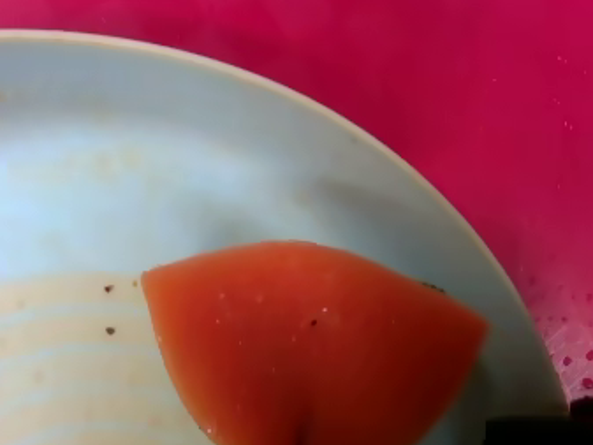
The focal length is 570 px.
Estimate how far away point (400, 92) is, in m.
0.12
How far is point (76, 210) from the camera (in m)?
0.10
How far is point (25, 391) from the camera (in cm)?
9.9
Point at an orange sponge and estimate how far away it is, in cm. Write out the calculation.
Pixel: (315, 357)
Endpoints: (193, 415), (408, 278)
Apparent span = √((408 - 193)² + (415 - 278)²) = 255 px
True span ≈ 4.3 cm
Depth = focal length × true span / apparent span = 570 × 4.3 / 255 = 9.6 cm
